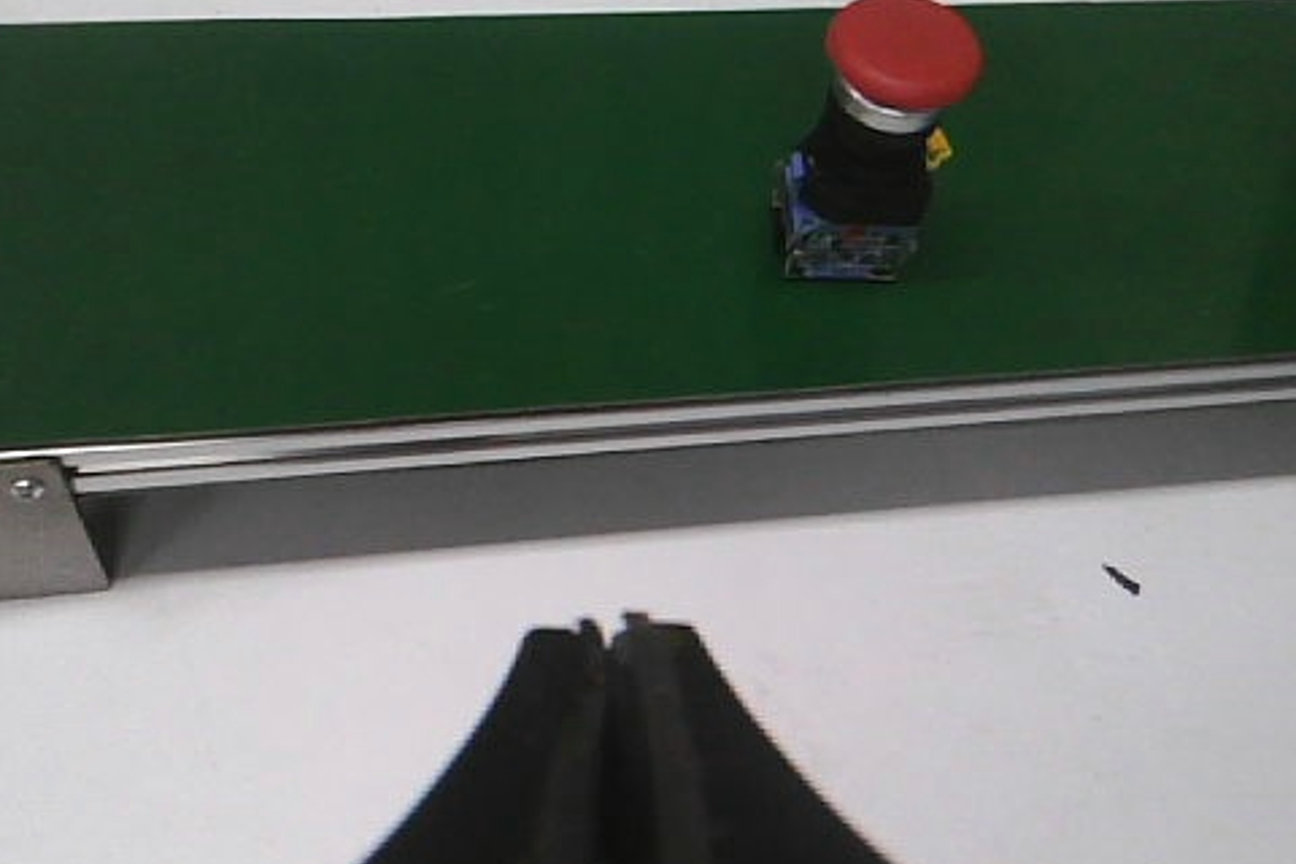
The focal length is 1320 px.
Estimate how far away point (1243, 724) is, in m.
0.386
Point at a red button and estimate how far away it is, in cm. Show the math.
Location: (903, 49)
Edge pixels: (827, 51), (981, 51)
Span in the image = 981 - 827 = 154 px
Physical span ~ 3.7 cm
Depth = focal length * physical span / span in the image = 1320 * 3.7 / 154 = 31.7 cm
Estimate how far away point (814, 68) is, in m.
0.419
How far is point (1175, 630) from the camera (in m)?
0.401
